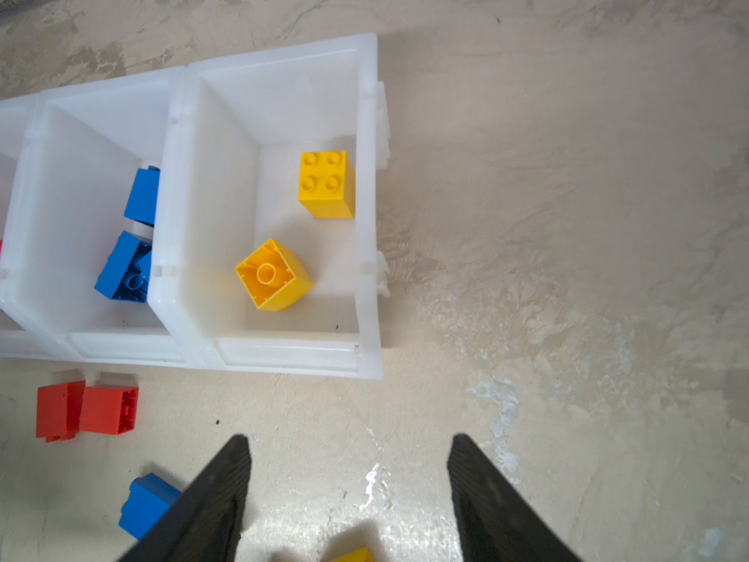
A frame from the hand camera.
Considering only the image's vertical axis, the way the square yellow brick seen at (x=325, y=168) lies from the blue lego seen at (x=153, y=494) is up.
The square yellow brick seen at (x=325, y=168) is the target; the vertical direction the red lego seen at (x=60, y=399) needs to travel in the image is up.
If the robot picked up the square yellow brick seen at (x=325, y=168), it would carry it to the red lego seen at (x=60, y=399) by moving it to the left in the frame.
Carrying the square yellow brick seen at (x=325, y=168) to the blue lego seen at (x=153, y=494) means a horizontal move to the left in the frame.
